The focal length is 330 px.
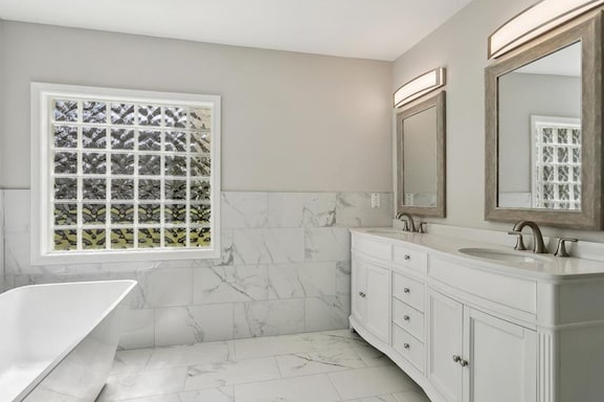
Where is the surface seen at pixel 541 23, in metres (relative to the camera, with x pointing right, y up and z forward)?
(1.26, 0.94, 1.73)

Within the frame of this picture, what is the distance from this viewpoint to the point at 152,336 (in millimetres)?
2801

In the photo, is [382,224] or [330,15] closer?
[330,15]

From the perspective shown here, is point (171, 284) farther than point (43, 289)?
Yes

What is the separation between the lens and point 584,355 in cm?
127

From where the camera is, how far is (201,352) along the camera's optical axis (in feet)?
8.93

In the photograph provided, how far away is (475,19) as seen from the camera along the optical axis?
2.25 m

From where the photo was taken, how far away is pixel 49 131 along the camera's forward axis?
8.87 ft

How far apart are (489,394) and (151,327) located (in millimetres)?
2493

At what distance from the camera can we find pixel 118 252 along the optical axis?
2784mm

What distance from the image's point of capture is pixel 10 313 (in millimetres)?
2190

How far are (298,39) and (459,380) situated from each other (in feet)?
8.90

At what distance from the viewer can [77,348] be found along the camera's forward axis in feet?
5.12

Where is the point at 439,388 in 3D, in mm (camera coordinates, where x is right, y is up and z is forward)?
(762, -1043, 1847)

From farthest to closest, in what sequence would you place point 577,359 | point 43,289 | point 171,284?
point 171,284
point 43,289
point 577,359

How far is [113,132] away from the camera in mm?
2858

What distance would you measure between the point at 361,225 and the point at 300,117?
1.20 meters

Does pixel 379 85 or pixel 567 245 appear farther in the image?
pixel 379 85

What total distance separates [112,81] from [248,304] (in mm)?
2228

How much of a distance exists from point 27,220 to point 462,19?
143 inches

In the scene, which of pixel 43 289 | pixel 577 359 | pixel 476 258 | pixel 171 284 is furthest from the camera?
pixel 171 284

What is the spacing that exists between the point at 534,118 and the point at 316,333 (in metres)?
2.41

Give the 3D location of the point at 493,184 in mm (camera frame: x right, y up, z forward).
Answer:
(1209, 104, 2085)
